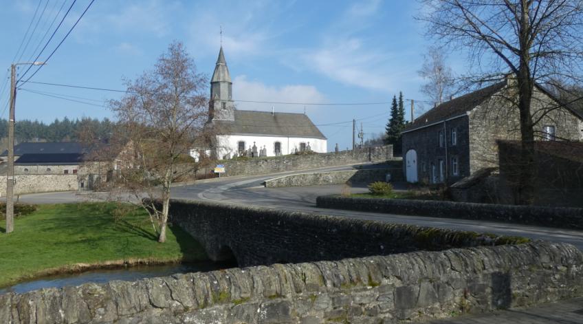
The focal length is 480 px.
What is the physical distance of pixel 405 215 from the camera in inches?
703

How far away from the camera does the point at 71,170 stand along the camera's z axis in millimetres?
74938

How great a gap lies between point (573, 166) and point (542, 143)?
3.63 metres

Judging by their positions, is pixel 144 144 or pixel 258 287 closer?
pixel 258 287

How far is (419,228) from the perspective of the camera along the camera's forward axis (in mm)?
8836

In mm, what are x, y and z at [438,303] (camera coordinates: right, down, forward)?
(1764, 1702, 5789)

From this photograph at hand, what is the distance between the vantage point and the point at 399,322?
5621 mm

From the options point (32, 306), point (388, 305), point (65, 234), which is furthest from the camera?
point (65, 234)

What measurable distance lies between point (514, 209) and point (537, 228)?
5.59 feet

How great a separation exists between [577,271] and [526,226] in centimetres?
657

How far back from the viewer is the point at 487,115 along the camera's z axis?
32.7m

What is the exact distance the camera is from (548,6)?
1873 cm

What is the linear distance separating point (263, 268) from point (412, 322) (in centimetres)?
191

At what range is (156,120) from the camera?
71.8ft

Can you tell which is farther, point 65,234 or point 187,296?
point 65,234

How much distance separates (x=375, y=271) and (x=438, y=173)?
115ft

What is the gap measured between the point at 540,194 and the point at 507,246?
19299 millimetres

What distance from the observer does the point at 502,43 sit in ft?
64.2

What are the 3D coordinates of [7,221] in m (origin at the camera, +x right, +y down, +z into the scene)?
(-14.96, 3.12, 25.41)

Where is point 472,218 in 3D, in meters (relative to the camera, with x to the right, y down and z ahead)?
(5.76, 1.79, 15.30)

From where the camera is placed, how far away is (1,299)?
427 centimetres

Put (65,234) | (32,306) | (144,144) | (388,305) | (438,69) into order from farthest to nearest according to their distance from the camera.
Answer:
(438,69)
(65,234)
(144,144)
(388,305)
(32,306)

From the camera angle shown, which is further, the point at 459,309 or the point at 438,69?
the point at 438,69
